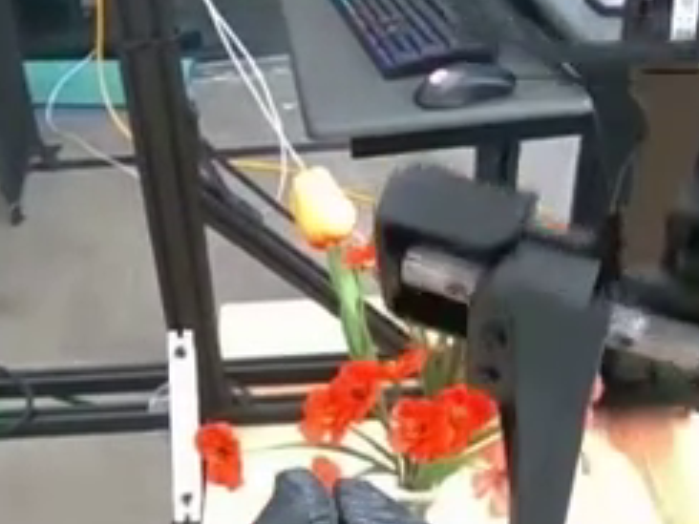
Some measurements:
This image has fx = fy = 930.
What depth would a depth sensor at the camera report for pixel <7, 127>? Roughly 2.89 m.
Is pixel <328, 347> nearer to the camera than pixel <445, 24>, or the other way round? Pixel <328, 347>.
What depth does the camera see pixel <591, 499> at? Roughly 0.74 m.
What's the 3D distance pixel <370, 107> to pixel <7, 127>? Roughly 2.03 m.
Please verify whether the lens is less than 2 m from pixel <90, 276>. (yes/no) No.
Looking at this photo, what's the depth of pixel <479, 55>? Roughly 1.26 m.
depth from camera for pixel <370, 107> Roughly 1.21 m.
